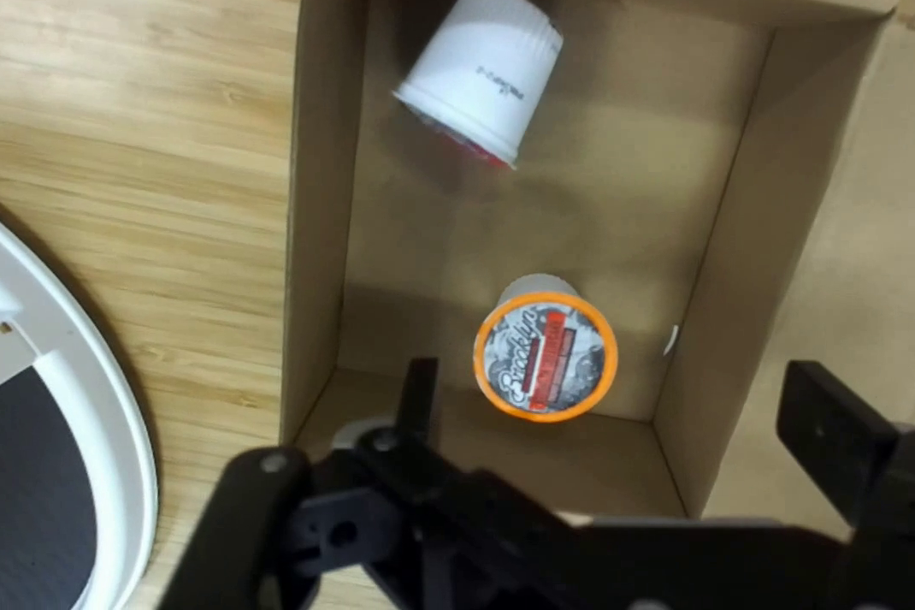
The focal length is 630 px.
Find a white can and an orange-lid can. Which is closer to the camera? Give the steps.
White can: at (476, 80), depth ≈ 18.5 cm
Orange-lid can: at (545, 341), depth ≈ 21.6 cm
Depths: 18.5 < 21.6
Closer: white can
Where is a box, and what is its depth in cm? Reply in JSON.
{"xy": [708, 106], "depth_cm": 23.2}
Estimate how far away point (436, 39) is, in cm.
19.4
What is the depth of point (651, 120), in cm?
23.4
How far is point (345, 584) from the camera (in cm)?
31.9
